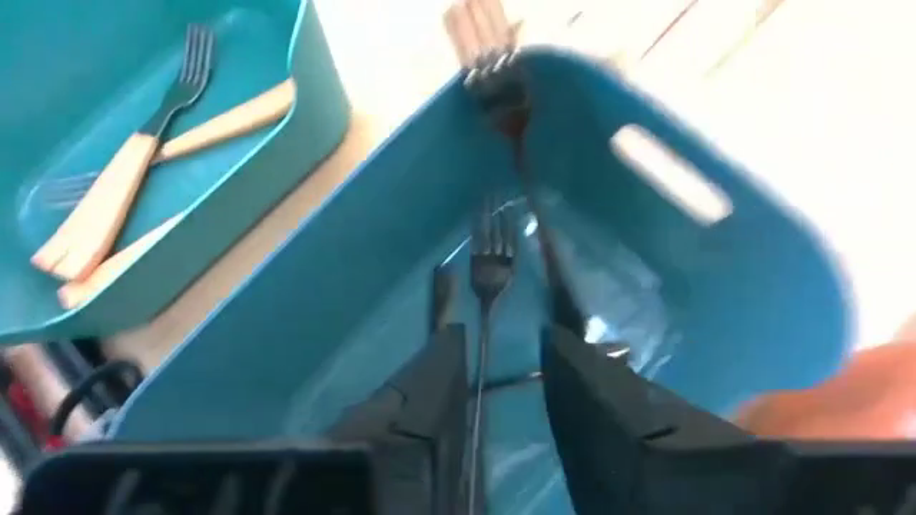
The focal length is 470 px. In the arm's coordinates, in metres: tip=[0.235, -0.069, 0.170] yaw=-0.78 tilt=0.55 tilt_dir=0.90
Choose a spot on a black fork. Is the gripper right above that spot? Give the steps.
Black fork: at (487, 309)
Where the gripper would land: (498, 350)
Offset right in the picture ≈ -0.006 m
Offset up in the picture ≈ 0.025 m
Picture right, in the arm's axes = (cos(yaw), sin(yaw)) = (cos(-0.78), sin(-0.78)) = (0.711, -0.703)
Picture up, in the arm's axes = (-sin(yaw), cos(yaw)) = (0.703, 0.711)
Move = offset right × picture right + offset up × picture up = -0.006 × (0.711, -0.703) + 0.025 × (0.703, 0.711) = (0.013, 0.022) m
Target = tip + move = (0.235, -0.069) + (0.013, 0.022) = (0.248, -0.047) m
Distance to move = √(0.013² + 0.022²) = 0.026 m
Lined up (within 0.02 m)? 0.026 ≥ 0.02, so no
